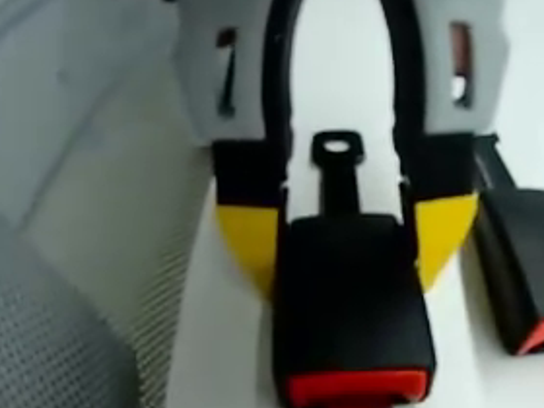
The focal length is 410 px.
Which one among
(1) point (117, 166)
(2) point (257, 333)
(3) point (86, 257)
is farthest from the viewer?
(1) point (117, 166)

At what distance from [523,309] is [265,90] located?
11.0cm

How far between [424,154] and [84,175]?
1.716 metres

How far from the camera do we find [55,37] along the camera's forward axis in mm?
1562

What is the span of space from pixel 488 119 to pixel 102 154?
178.3cm

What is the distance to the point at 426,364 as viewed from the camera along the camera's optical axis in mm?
108

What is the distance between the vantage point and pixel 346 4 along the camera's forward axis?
0.411 meters

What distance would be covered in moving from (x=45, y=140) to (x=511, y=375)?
6.368 feet

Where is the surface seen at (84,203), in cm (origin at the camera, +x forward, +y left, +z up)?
(149.0, 72.3, 4.5)

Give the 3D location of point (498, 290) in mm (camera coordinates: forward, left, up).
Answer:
(139, -86, -30)

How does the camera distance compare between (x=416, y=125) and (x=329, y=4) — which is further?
(x=329, y=4)

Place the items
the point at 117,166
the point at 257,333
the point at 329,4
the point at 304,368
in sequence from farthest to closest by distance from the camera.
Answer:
the point at 117,166 → the point at 329,4 → the point at 257,333 → the point at 304,368

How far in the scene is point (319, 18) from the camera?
1.262 ft

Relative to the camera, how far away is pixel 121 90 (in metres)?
2.019

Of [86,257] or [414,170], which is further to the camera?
[86,257]

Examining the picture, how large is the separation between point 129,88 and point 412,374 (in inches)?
87.59

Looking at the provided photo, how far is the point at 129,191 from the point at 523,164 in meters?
1.424

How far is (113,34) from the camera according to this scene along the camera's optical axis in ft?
6.060

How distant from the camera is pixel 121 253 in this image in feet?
4.097

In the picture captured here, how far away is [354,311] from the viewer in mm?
125

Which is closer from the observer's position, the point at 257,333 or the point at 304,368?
the point at 304,368

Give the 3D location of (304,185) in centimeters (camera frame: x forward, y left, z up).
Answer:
(21.1, -1.6, 0.9)

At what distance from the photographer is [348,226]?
156 millimetres
